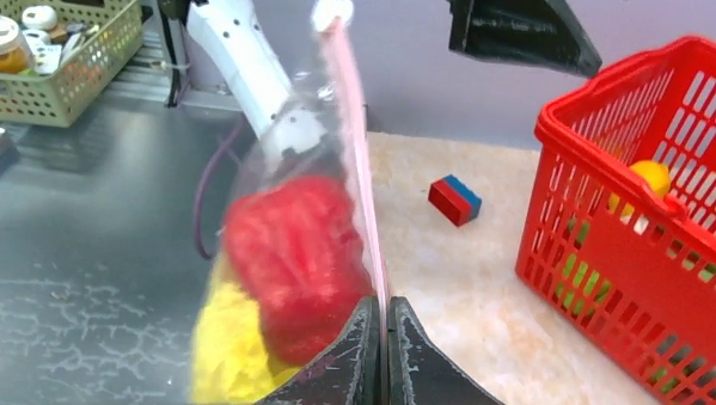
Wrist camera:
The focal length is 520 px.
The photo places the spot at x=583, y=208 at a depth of 0.478 m.
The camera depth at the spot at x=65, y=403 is 0.496 m.
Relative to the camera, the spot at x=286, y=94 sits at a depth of 0.549 m.
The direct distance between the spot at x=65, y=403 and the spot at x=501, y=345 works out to 0.444 m.
